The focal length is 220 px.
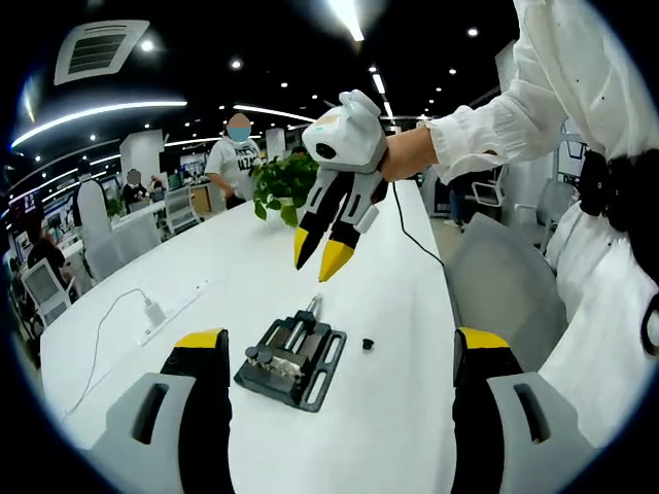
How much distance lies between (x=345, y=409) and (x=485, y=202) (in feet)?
8.199

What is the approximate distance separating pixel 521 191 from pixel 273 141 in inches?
228.80

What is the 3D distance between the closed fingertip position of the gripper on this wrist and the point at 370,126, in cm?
18.7

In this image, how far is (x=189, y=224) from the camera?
8.826 feet

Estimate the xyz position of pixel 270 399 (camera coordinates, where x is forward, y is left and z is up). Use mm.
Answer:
(228, 91, -217)

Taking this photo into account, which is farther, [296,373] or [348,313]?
[348,313]

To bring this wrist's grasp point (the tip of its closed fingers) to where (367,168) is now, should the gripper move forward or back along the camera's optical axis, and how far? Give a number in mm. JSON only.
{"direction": "forward", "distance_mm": 101}

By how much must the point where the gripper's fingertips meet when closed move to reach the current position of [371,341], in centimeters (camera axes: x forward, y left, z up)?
(19.5, -4.9, -9.8)

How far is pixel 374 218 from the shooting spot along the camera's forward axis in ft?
0.757

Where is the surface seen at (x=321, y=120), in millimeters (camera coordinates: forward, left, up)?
(196, 16, 121)

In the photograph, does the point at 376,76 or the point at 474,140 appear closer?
the point at 474,140

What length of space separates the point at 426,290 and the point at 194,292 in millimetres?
568

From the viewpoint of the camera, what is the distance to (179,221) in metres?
2.539

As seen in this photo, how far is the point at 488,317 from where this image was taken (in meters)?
0.285

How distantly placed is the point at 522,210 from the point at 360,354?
7.293ft

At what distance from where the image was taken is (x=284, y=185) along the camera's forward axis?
756 millimetres

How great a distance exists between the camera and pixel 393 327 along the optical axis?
34.7 cm

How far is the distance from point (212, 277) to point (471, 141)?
656 millimetres

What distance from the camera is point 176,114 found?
144.14 inches

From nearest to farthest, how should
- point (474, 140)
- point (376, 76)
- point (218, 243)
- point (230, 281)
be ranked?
point (474, 140), point (230, 281), point (218, 243), point (376, 76)

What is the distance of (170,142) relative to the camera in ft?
14.138

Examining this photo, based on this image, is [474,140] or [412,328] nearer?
[474,140]

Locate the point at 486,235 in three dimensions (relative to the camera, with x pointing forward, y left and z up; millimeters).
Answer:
(372, -307, 11)

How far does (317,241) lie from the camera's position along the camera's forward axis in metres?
0.261

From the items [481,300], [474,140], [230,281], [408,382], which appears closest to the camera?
[474,140]

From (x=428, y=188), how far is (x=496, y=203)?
1132mm

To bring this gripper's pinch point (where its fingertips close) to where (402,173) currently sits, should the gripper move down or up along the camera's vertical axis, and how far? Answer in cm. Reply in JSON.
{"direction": "up", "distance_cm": 13.9}
